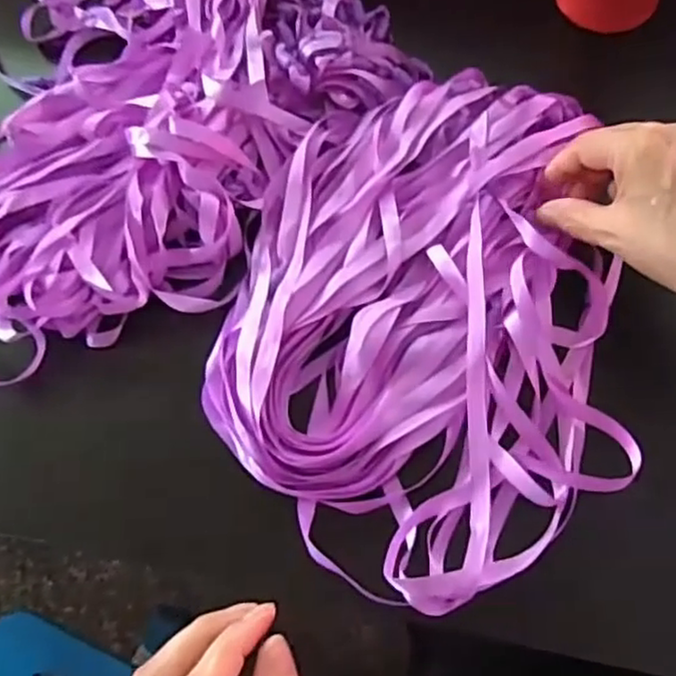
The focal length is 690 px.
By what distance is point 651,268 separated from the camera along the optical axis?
0.31 metres

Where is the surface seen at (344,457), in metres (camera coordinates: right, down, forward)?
(0.005, 0.063, 0.366)

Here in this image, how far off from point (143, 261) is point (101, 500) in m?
0.58

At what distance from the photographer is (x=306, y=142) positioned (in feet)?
1.39

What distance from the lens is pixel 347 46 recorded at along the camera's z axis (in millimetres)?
436

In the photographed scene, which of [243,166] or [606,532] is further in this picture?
[606,532]

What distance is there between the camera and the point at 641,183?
304 millimetres

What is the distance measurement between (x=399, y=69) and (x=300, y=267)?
0.16 metres

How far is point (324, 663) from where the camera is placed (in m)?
1.02

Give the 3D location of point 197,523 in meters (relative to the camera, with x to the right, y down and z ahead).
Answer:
(-0.182, 0.248, 0.961)

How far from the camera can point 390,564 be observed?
0.34 meters

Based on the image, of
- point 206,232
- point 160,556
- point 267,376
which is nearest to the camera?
point 267,376

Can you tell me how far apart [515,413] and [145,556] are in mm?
714

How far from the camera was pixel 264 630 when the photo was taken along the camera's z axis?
0.978 feet

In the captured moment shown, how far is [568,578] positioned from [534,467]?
189 mm

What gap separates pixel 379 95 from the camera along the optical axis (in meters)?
0.44

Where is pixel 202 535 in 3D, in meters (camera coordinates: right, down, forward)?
(-0.175, 0.266, 0.963)

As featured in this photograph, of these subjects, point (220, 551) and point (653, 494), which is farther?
point (220, 551)

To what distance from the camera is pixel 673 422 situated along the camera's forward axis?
47.6cm

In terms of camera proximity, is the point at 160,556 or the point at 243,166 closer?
the point at 243,166

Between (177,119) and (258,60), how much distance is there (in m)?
0.07

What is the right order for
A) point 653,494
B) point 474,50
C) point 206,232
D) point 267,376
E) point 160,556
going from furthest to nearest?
point 160,556, point 474,50, point 653,494, point 206,232, point 267,376

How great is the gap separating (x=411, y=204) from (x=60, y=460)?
635mm
